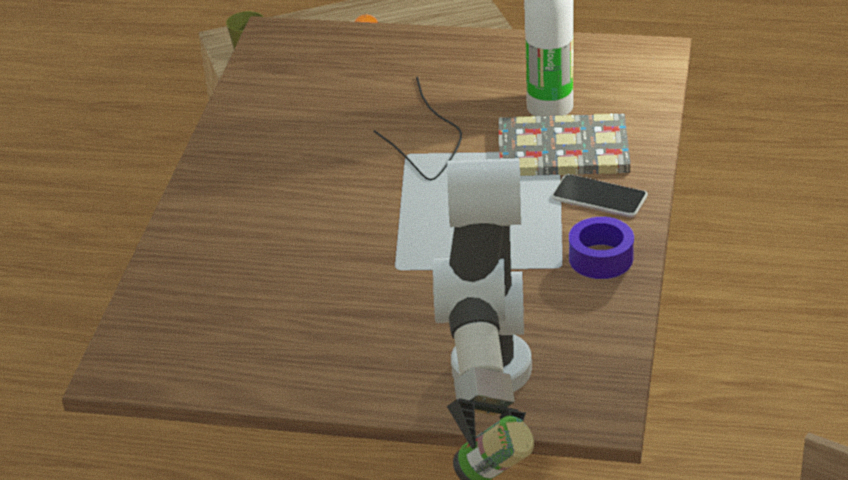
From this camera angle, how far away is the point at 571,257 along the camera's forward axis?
2.979m

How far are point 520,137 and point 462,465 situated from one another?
0.924 metres

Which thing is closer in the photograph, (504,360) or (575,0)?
(504,360)

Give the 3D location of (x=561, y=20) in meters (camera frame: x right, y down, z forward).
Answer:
(0.250, -0.400, 3.216)

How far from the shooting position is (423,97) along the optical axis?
341.3 cm

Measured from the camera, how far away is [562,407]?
272.5cm

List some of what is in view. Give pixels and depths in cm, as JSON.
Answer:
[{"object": "phone", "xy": [599, 195], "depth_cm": 313.1}]

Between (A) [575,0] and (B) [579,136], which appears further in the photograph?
(A) [575,0]

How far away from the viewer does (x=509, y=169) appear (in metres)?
2.522

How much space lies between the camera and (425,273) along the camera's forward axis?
9.840 feet

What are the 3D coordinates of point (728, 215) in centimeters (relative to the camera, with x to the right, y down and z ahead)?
(76.8, -6.2, 445.5)

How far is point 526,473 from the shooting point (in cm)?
378.7

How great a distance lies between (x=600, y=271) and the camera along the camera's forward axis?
2.952 meters

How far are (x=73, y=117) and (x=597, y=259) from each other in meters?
2.426

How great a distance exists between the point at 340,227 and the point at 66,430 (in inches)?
45.99

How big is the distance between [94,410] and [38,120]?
7.585 ft

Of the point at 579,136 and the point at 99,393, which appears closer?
the point at 99,393

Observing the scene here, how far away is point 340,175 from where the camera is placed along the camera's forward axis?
3236mm
